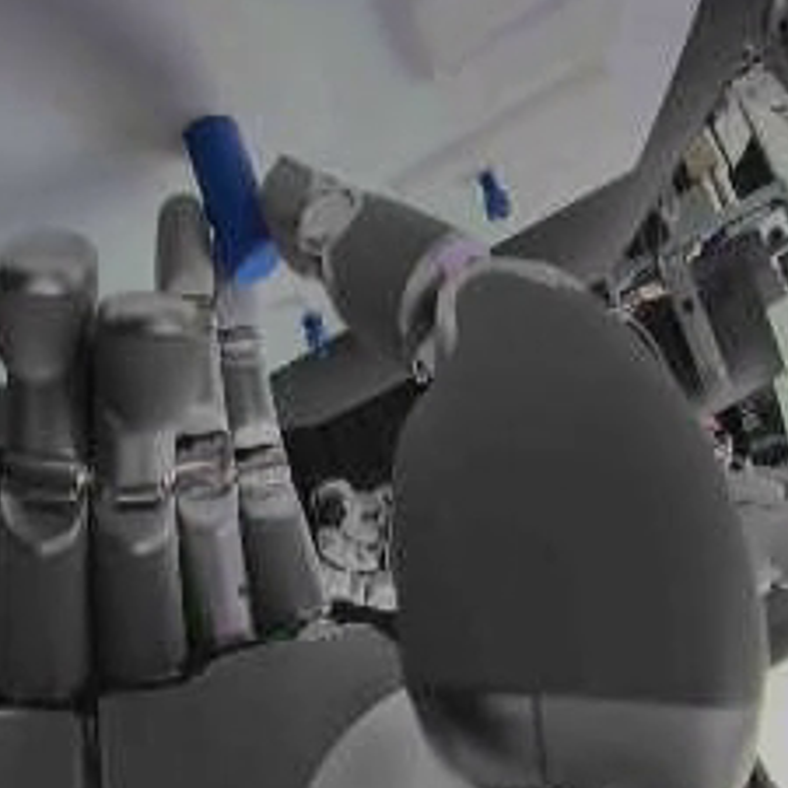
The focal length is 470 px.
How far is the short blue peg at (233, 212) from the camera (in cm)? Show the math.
Real span ≈ 4.4 cm
Opposite edges: (209, 118), (252, 281)
Apparent span = √((252 − 209)² + (281 − 118)²) = 169 px
Distance = focal length × real span / apparent span = 470 × 4.4 / 169 = 12.2 cm
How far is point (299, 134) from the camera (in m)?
0.161
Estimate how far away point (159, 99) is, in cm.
12.3
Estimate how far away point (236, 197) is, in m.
0.120
